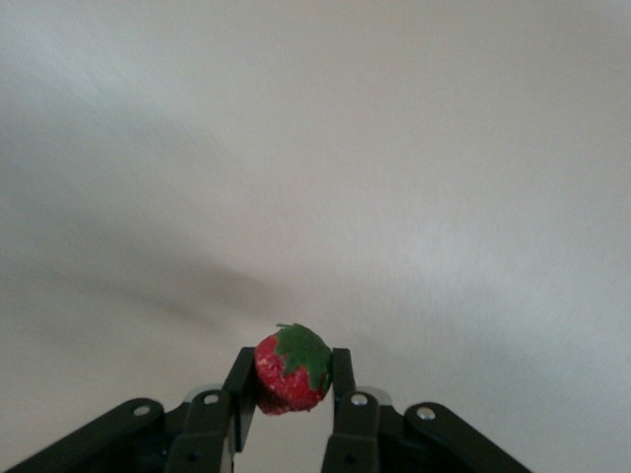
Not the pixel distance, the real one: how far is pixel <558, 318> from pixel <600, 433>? 87 mm
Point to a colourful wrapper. Not in the image
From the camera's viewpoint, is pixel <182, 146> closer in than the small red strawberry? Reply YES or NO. NO
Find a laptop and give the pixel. Not in frame
